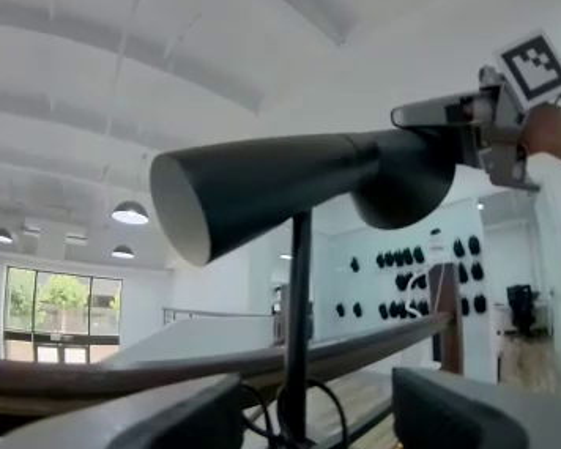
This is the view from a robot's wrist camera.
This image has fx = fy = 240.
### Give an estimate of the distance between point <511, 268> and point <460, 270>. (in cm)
approximately 239.6cm

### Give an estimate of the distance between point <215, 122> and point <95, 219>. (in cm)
approximately 431.5cm

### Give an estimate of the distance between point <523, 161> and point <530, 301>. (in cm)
approximately 589.8cm

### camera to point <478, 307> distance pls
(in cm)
approximately 228.2cm

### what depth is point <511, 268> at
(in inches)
approximately 135.1in

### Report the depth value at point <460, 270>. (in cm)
approximately 258.6cm

